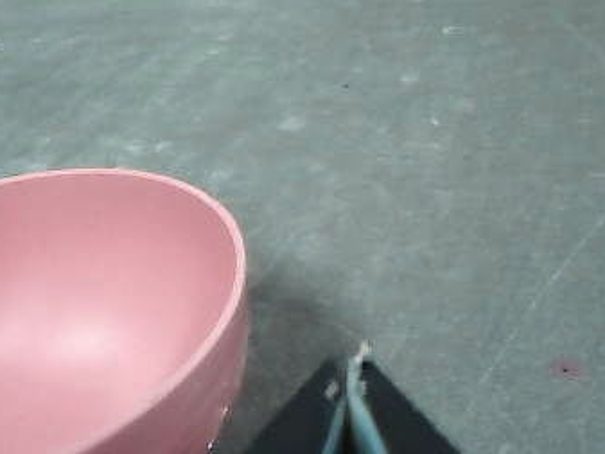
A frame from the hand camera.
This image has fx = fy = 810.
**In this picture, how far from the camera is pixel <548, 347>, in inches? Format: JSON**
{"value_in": 11.7}

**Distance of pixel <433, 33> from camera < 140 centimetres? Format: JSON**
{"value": true}

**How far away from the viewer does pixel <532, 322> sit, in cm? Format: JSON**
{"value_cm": 30.9}

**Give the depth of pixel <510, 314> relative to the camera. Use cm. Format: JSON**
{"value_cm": 31.4}

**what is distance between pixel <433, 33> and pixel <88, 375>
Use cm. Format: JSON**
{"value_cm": 36.6}

